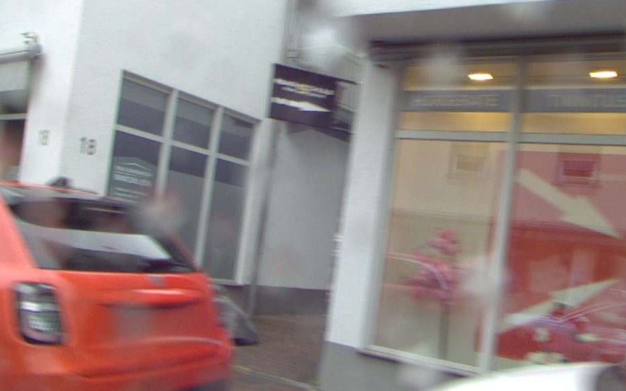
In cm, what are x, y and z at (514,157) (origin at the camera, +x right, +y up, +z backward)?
(173, 30, -574)

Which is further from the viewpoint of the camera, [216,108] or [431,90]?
[216,108]

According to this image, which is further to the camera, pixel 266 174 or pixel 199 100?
pixel 266 174

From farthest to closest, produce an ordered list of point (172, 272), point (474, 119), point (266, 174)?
point (266, 174), point (474, 119), point (172, 272)

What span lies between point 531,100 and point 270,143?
6.04 m

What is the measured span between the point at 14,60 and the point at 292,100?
450 centimetres

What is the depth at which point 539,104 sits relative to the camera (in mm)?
5817

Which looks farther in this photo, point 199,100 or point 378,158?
point 199,100

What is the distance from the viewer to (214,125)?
10.3 meters

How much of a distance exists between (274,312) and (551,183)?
620cm

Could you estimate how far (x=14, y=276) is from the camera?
291cm

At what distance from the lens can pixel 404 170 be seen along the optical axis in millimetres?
6904

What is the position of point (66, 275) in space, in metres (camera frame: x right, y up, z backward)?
(-1.12, -0.35, -2.98)

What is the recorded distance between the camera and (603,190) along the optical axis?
6278 millimetres

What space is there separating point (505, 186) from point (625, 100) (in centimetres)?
154

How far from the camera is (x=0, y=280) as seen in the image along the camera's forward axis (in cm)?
289

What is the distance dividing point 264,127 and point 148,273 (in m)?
7.96

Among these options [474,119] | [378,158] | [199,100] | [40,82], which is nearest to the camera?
[378,158]

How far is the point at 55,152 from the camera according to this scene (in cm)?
838

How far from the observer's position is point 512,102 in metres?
5.87

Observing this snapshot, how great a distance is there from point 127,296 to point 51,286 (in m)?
0.37

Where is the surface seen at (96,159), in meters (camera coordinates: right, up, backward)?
(-2.84, 0.45, -8.66)

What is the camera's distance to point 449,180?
697cm
